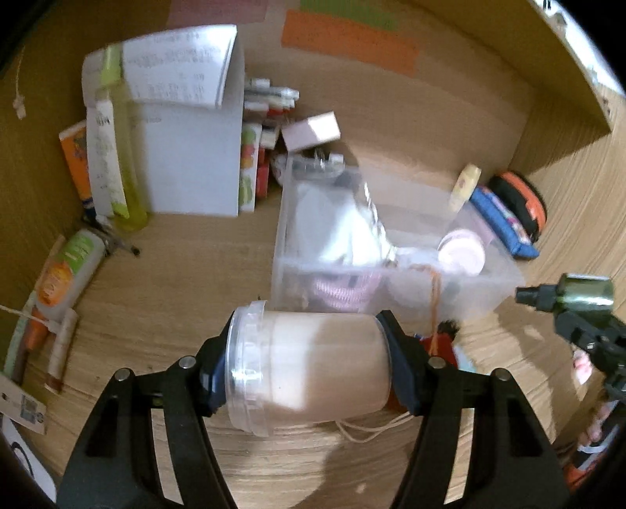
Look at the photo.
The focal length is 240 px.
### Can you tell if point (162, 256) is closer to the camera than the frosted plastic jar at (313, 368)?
No.

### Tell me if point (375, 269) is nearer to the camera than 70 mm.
No.

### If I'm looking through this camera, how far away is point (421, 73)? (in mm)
Looks like 274 mm.

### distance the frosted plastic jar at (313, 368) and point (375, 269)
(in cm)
It comes to 8.5 cm.

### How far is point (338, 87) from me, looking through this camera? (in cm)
Roughly 29.5 cm from the viewpoint.

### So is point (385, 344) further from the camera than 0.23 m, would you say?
No.

